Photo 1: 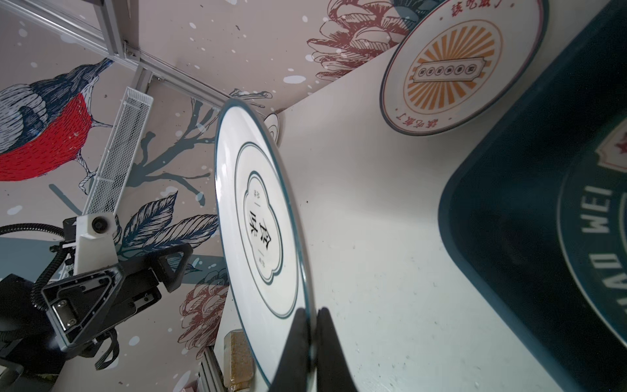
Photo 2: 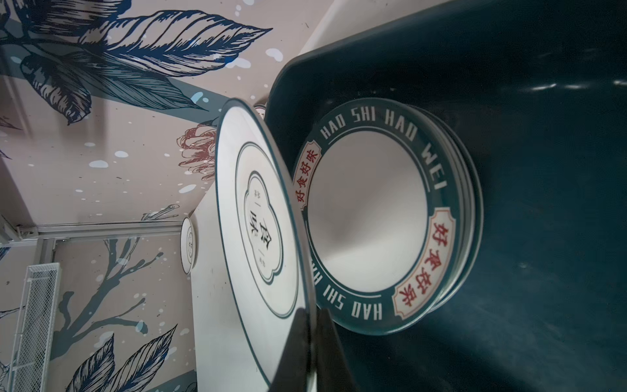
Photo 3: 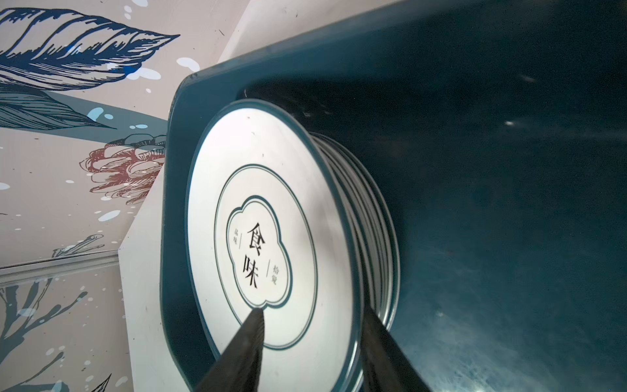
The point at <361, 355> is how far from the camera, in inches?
Approximately 3.6 inches
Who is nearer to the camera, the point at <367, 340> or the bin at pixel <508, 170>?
The point at <367, 340>
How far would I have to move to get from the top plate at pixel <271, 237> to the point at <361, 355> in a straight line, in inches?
Approximately 3.0 inches
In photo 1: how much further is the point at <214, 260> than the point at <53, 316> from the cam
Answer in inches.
Approximately 19.8 inches
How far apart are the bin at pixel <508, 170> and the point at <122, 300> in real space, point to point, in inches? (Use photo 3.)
Approximately 39.3 inches
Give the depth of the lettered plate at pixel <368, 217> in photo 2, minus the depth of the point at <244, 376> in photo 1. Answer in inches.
-10.0 inches
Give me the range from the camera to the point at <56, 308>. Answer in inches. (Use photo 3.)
Approximately 24.3 inches
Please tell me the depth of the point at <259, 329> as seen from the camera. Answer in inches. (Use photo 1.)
Approximately 6.7 inches
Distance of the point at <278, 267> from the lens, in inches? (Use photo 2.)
Approximately 5.3 inches
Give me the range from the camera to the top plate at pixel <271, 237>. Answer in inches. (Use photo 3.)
Approximately 5.5 inches
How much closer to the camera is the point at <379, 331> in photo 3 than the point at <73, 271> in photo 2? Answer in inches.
22.5 inches
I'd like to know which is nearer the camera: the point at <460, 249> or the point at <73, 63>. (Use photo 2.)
The point at <460, 249>
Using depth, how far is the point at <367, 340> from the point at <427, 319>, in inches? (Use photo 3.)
Approximately 3.0 inches
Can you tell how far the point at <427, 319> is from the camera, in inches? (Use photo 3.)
Approximately 5.2 inches
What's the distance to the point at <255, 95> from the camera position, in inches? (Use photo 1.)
Approximately 26.2 inches
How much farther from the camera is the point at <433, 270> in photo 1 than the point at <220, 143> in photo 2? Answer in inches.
2.3 inches
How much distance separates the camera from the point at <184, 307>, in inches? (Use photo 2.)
Approximately 30.7 inches
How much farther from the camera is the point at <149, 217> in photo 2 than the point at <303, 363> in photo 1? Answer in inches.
27.2 inches
